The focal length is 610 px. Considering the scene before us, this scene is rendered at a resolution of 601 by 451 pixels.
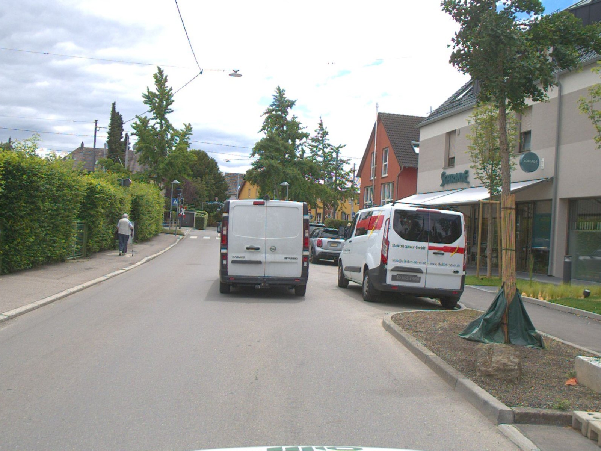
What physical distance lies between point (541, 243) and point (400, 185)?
67.7 feet

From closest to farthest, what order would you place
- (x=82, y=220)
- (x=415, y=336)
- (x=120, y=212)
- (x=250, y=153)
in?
(x=415, y=336) < (x=82, y=220) < (x=120, y=212) < (x=250, y=153)

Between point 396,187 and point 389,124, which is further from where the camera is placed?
point 389,124

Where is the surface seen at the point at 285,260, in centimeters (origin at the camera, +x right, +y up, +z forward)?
(-29, -66, 1198)

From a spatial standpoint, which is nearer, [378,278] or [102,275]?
[378,278]

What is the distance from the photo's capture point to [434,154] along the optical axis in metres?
32.0

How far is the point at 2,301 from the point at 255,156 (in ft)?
143

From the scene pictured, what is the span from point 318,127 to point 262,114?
10.4 m

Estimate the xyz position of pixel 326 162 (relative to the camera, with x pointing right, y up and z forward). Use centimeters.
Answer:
(286, 647, 6604)

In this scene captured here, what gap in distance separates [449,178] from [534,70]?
22476 mm

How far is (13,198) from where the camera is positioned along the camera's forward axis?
13437mm

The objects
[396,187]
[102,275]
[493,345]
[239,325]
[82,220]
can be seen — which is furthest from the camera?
[396,187]

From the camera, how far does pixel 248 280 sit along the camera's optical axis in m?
11.8

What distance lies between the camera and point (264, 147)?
45431mm

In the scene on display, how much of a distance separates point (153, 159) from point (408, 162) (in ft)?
73.6

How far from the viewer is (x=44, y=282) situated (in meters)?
13.0

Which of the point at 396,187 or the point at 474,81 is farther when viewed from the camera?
the point at 396,187

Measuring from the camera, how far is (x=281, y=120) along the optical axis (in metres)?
54.1

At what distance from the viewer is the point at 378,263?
12.4m

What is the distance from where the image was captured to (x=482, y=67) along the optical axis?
303 inches

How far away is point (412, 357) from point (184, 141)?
50.7m

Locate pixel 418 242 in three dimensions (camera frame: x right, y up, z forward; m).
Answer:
(2.33, -0.31, 12.08)

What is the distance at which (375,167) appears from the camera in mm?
47648
